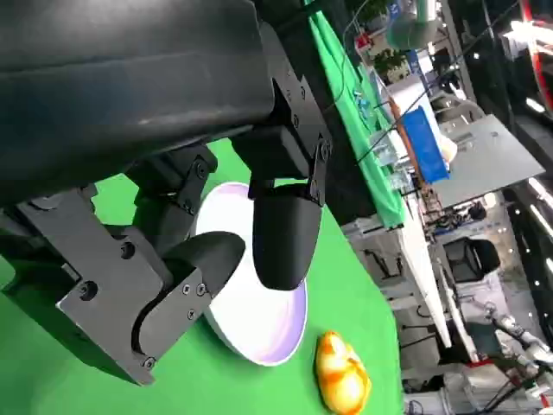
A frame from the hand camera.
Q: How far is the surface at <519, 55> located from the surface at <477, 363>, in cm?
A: 463.9
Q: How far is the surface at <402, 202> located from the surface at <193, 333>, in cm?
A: 94.6
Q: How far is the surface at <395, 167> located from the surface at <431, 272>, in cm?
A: 74.7
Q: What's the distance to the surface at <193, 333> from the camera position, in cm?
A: 28.6
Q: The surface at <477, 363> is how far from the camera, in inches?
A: 98.2
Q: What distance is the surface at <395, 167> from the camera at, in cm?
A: 106.0
